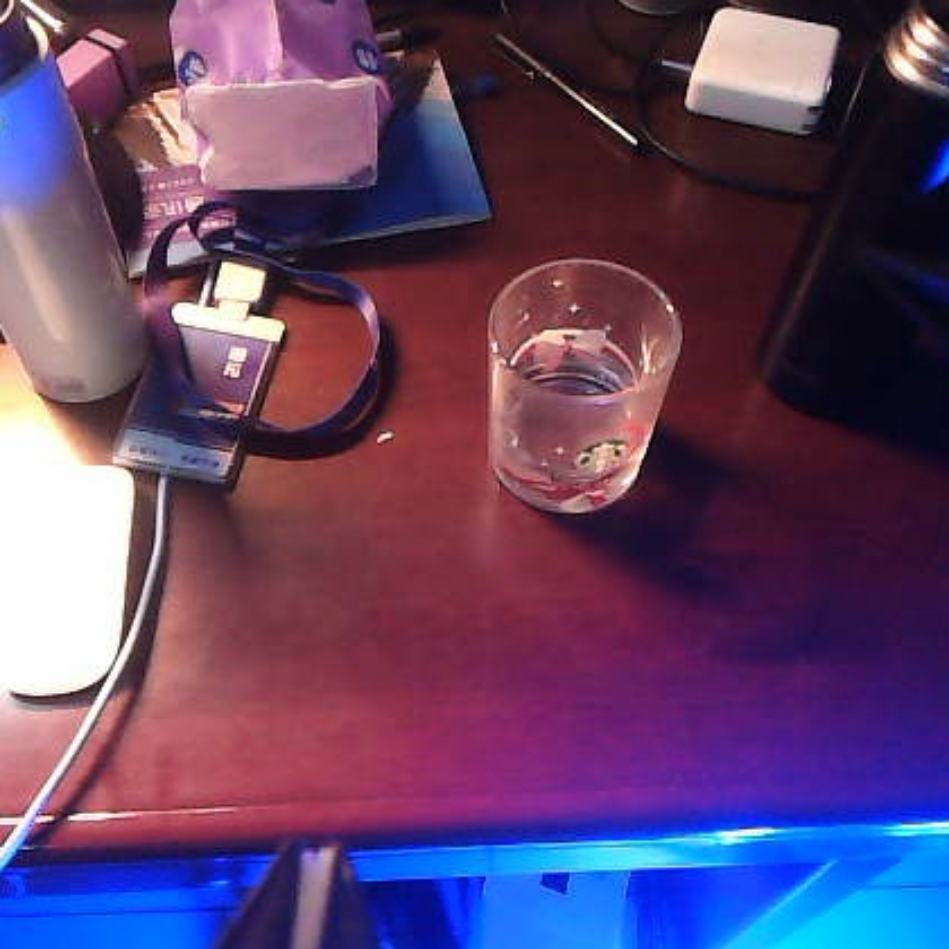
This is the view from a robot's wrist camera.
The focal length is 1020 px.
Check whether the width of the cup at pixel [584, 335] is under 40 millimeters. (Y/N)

N

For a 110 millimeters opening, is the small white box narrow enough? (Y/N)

Y

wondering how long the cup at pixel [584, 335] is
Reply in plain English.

The physical length of the cup at pixel [584, 335] comes to roughly 113 millimeters.

